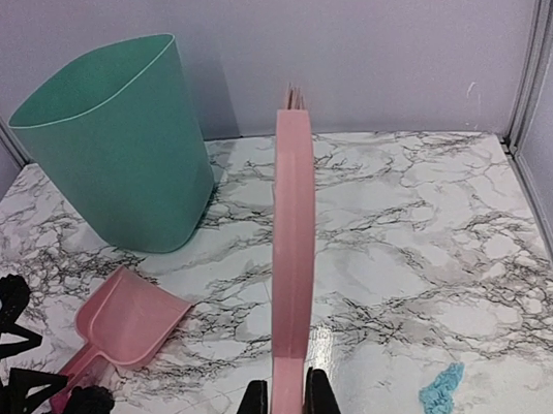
is the spot at column 35, row 138 more distant from the lens than the spot at column 272, row 85
A) No
B) Yes
A)
How much farther from the viewer is the spot at column 356, row 22 than the spot at column 166, row 386?
A) 12.5 centimetres
B) 29.6 centimetres
C) 19.2 centimetres
D) 8.1 centimetres
A)
What distance is there between the spot at column 272, row 85 and the spot at column 166, row 386?
A) 50.2 centimetres
B) 71.2 centimetres
C) 35.4 centimetres
A)
Depth estimate for the spot at column 226, row 256, please.
A) 49.1 centimetres
B) 27.8 centimetres
A)
What's the z-distance of the spot at column 228, row 218 from the camera?
A) 37.9 centimetres
B) 54.0 centimetres
B)
What's the camera's distance to the spot at column 500, row 339?
A) 34.2 centimetres
B) 17.1 centimetres
A)
Taking depth into account, what's the distance between the spot at column 356, row 22 and the spot at column 226, row 256?
A) 40.7 centimetres
B) 87.1 centimetres
C) 186.3 centimetres
A)
